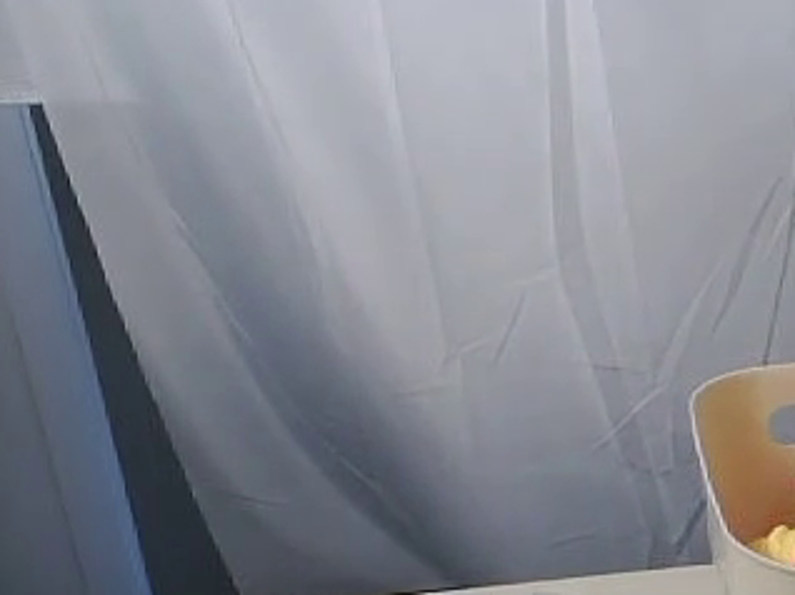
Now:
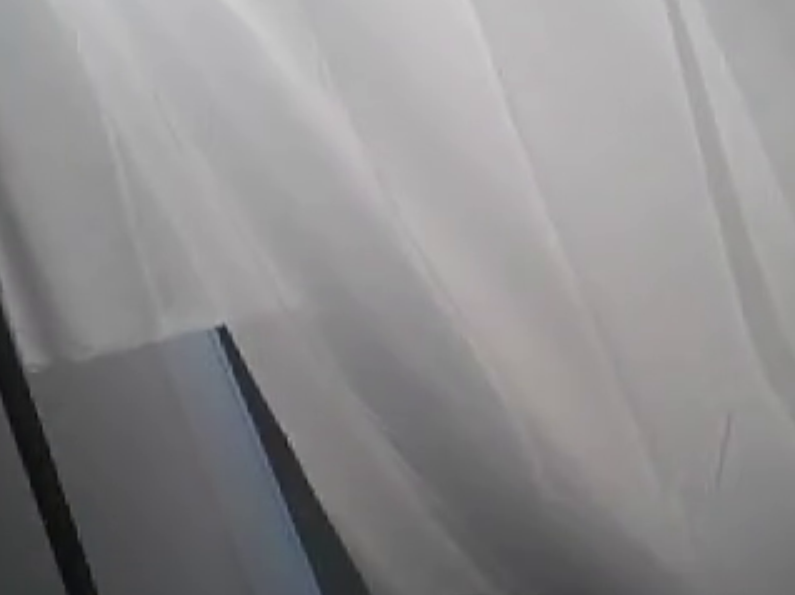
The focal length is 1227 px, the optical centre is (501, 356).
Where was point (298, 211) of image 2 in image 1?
[140, 16]
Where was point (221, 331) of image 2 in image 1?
[34, 109]
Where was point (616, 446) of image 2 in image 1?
[413, 309]
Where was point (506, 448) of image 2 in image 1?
[309, 290]
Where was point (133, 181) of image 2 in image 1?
out of view
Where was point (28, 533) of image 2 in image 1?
out of view
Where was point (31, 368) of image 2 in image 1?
out of view
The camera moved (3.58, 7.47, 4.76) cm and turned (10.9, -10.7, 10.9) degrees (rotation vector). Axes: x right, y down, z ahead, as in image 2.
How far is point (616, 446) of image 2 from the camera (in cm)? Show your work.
Same point in image 1: (413, 309)
Lens distortion: small
Without the rotation = (413, 309) rotated by (-10.9, 10.7, -10.9) degrees = (658, 539)
Parallax in y = 539 - 446 = 93 px
Pixels from centre = 539 - 356 = 183 px
Depth = (focal length × move down - pixels from centre × move ahead) / parallax = (1227 × 7.47 - 183 × 4.76) / 93 = (9165.69 - 871.08) / 93 = 8294.61 / 93 = 89.2 cm
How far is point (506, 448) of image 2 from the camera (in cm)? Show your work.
Same point in image 1: (309, 290)
Lens distortion: small
Without the rotation = (309, 290) rotated by (-10.9, 10.7, -10.9) degrees = (552, 539)
Parallax in y = 539 - 448 = 91 px
Pixels from centre = 539 - 356 = 183 px
Depth = (focal length × move down - pixels from centre × move ahead) / parallax = (1227 × 7.47 - 183 × 4.76) / 91 = (9165.69 - 871.08) / 91 = 8294.61 / 91 = 91.1 cm
